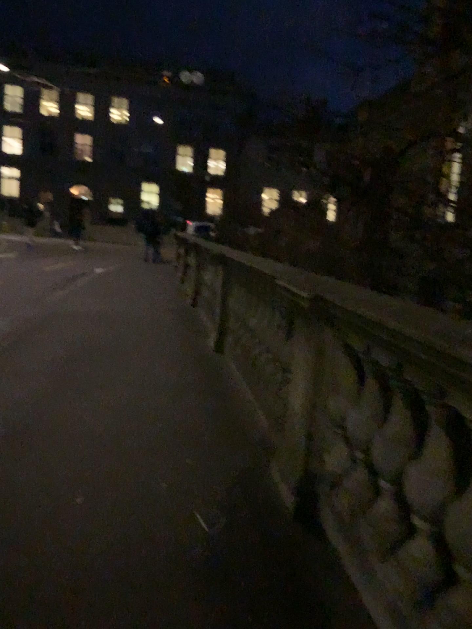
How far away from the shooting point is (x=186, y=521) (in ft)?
7.81

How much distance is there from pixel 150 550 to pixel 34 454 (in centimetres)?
114

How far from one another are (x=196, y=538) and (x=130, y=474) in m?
0.68

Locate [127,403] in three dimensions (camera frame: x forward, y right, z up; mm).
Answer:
(3885, -790, -703)

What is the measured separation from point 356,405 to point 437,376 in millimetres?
795

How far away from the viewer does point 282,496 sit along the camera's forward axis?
2.64 m

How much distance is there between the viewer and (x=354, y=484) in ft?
7.40

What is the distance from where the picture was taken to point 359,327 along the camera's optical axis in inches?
85.8

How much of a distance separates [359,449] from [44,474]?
1.62 meters

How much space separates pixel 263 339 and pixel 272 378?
0.52 metres

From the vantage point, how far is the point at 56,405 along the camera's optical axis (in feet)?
12.4

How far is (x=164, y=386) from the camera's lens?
14.3 feet

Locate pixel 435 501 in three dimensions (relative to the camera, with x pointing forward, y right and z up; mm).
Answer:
(1644, 624, -604)

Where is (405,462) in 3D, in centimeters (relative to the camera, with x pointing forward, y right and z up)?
(187, 60, -55)

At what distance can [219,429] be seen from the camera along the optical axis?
3473mm

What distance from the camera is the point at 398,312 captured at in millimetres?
1915

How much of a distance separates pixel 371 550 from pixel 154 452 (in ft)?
4.88

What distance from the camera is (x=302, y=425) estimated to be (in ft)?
9.91
